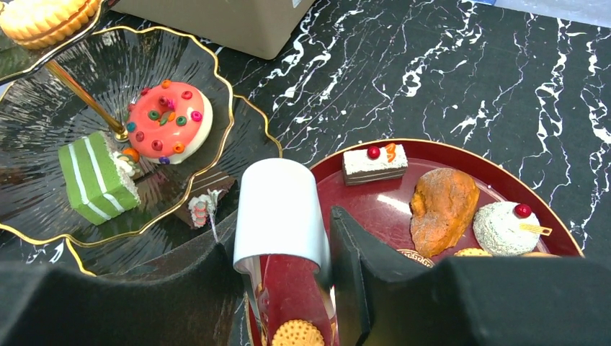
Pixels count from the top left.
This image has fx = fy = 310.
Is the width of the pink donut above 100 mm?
No

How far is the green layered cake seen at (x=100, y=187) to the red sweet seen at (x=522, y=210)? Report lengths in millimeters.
342

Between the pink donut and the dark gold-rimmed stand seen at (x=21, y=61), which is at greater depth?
pink donut

